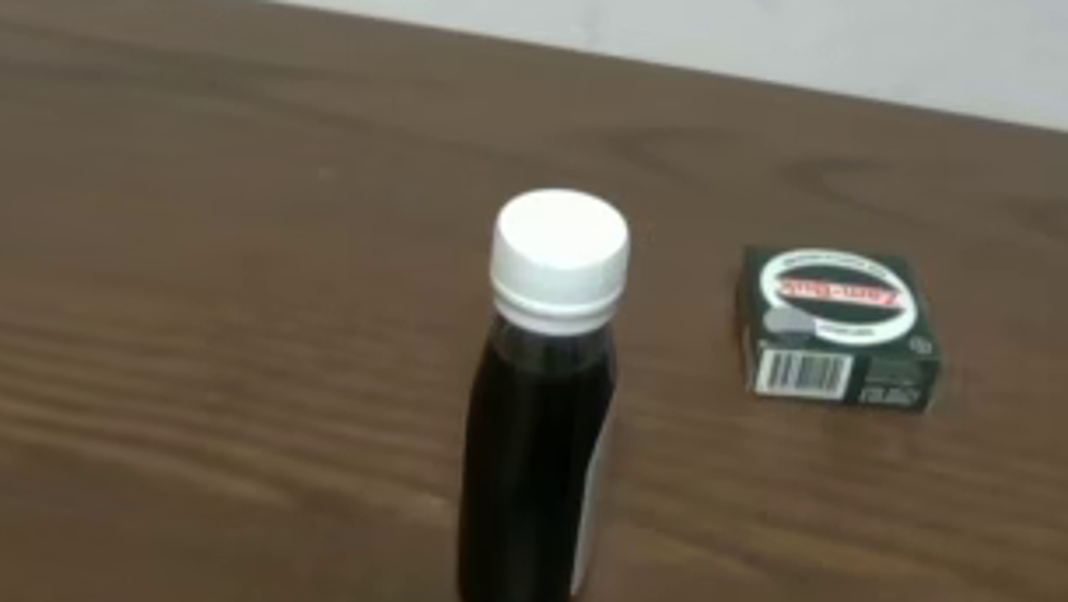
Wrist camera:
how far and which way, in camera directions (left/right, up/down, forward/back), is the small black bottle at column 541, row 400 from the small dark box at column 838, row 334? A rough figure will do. 0.09 m left, then 0.01 m down, then 0.12 m back
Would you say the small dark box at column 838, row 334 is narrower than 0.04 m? no
